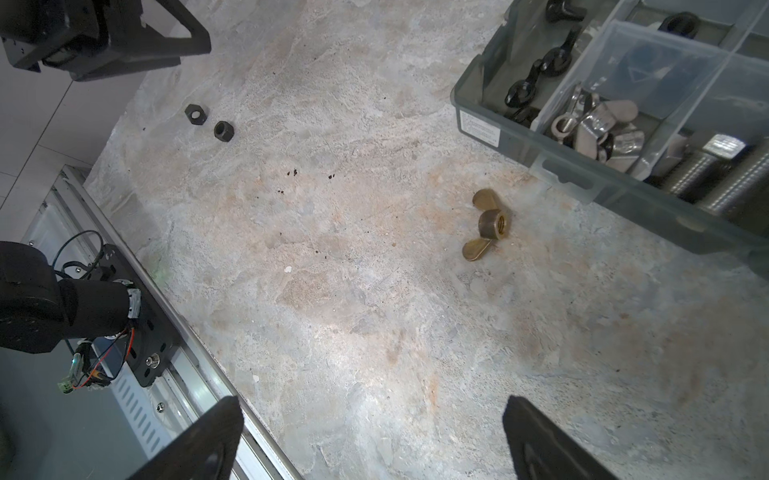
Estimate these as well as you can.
Question: The brass wing nut at x=487, y=224 is to the right of the end effector, true? (Y/N)
Answer: Y.

Question: Would moving the gripper 0.2 metres in its pointing direction leave it still before the brass wing nut at x=487, y=224? (Y/N)
Answer: N.

Question: Would the jaws have to travel up or down in the wrist-cam image to be aimed directly at the brass wing nut at x=487, y=224?
Answer: Up.

Question: Going 0.28 metres along the direction the fingers point: short of the box at x=553, y=166 still? (Y/N)
Answer: N.

Question: left/right distance from the fingertips to the box at x=553, y=166
Answer: Right by 0.127 metres.

Question: Which vertical adjustment, up or down in the camera picture, aims the jaws straight at the box at x=553, y=166?
Answer: Up.

